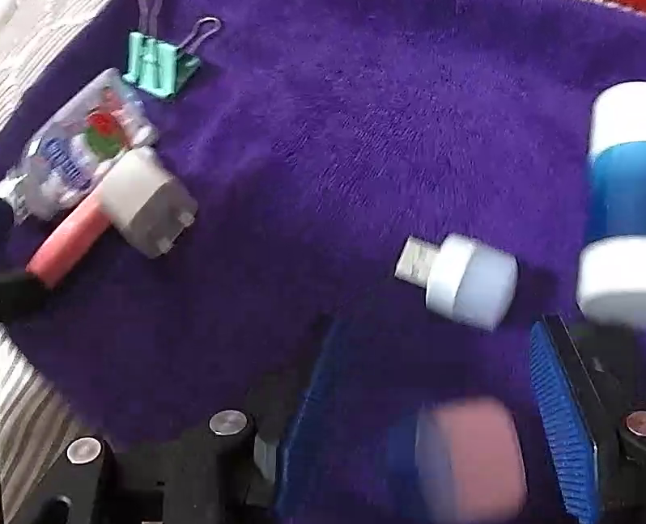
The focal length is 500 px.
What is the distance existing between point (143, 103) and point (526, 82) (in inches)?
7.15

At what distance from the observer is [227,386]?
0.16 metres

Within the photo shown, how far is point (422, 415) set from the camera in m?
0.13

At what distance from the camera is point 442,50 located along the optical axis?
7.53 inches

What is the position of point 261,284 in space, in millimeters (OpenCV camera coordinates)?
(-22, 8, 176)

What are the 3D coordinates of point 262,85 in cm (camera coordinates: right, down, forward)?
(-2.9, -7.8, 21.4)

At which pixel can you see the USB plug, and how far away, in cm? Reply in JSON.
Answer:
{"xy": [464, 277], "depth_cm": 13.5}

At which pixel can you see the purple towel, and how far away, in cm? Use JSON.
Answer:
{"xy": [345, 103], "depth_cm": 19.8}

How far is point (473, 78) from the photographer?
0.19 metres

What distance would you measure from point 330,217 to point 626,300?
0.10 metres

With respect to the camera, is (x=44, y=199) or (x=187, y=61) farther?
(x=187, y=61)

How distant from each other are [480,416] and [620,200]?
73 millimetres

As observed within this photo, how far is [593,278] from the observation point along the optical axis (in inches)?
4.71

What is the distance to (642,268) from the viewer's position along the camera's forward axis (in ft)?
0.36

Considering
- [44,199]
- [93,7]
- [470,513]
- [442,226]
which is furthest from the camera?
[93,7]

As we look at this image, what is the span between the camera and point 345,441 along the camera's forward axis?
0.15 meters

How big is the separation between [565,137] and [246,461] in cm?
15.6

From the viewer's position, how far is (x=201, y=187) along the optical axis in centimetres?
19.9

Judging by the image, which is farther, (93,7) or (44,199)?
(93,7)
